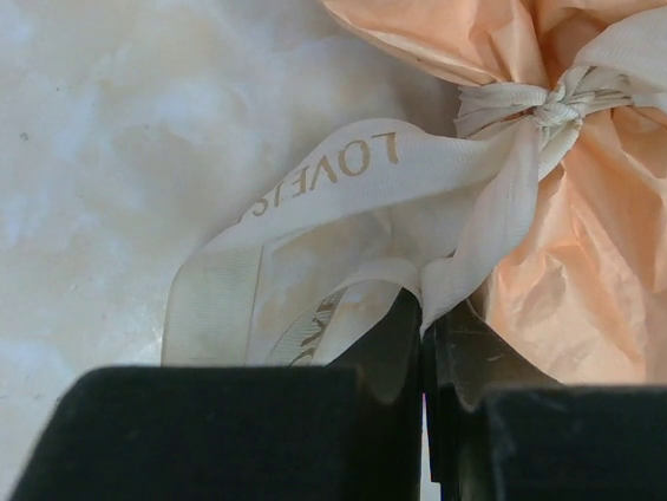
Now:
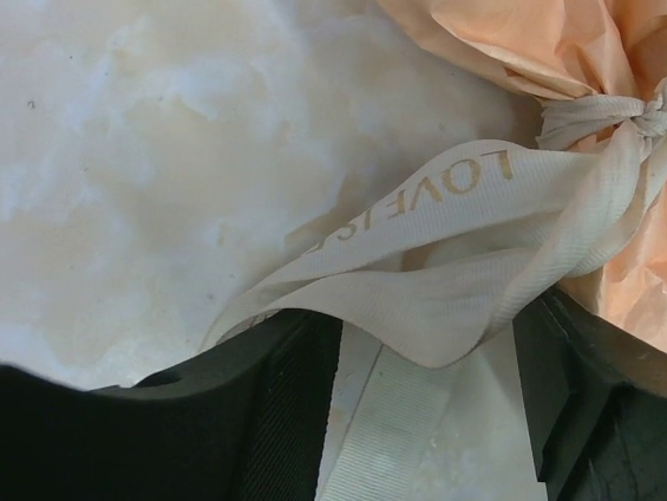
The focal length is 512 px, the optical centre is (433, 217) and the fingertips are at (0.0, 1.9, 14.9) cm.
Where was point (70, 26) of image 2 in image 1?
[54, 58]
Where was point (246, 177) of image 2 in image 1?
[232, 199]
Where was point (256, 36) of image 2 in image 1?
[234, 60]
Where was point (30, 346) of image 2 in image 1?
[45, 359]
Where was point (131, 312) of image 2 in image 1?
[133, 326]
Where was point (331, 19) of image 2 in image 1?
[308, 41]
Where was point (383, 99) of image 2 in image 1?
[358, 112]
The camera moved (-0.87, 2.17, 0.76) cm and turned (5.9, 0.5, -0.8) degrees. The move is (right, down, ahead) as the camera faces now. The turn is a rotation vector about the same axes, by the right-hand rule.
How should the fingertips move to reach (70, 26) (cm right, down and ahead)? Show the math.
Same point in image 1: (54, 58)
Lens distortion: small
With the camera's turn undone = (54, 58) rotated by (-5.9, -0.5, 0.8) degrees = (59, 108)
Parallax in y = 108 - 26 = 82 px
Pixels from centre = 108 - 217 = -109 px
Depth = (focal length * move down - pixels from centre * move ahead) / parallax = (512 * 2.17 - (-109) * 0.76) / 82 = (1111.04 - (-82.84)) / 82 = 1193.88 / 82 = 14.6 cm
Right of the camera: about -10.6 cm
Down from the camera: about -5.5 cm
Offset = (right, down, depth) - fingertips = (-10.6, -5.5, 14.6) - (0.0, 1.9, 14.9) = (-10.6, -7.4, -0.3) cm
Would closing now pinch that exact spot? no
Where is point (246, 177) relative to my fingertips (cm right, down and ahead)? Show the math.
Same point in image 1: (232, 199)
Lens distortion: small
With the camera's turn undone = (232, 199) rotated by (-5.9, -0.5, 0.8) degrees = (226, 249)
Parallax in y = 249 - 177 = 72 px
Pixels from centre = 249 - 217 = 32 px
Depth = (focal length * move down - pixels from centre * move ahead) / parallax = (512 * 2.17 - 32 * 0.76) / 72 = (1111.04 - 24.32) / 72 = 1086.72 / 72 = 15.1 cm
Right of the camera = (x - centre x) * depth / focal length = (246 - 433) * 15.1 / 512 = -5.5 cm
Down from the camera = (y - centre y) * depth / focal length = (177 - 217) * 15.1 / 512 = -1.2 cm
Offset = (right, down, depth) - fingertips = (-5.5, -1.2, 15.1) - (0.0, 1.9, 14.9) = (-5.5, -3.1, 0.2) cm
Would closing now pinch that exact spot? no
